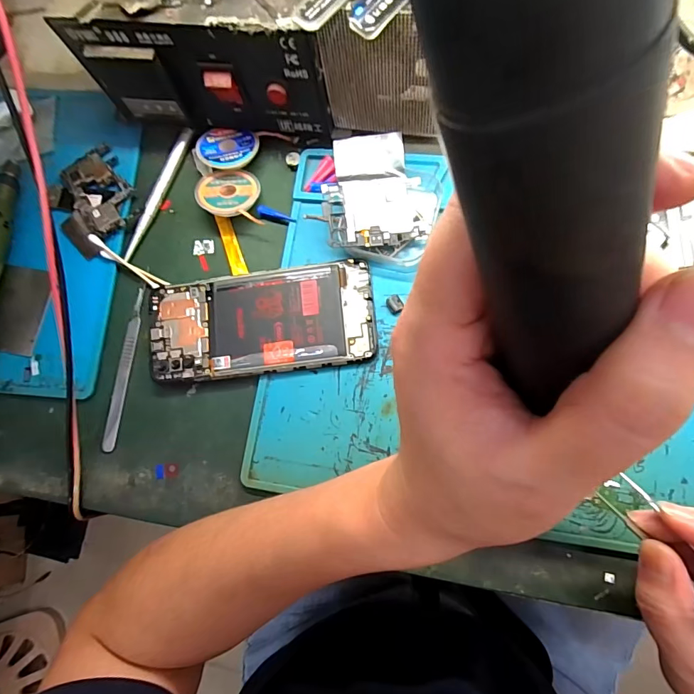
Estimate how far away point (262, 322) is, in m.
0.280
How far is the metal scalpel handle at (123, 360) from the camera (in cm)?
29.8
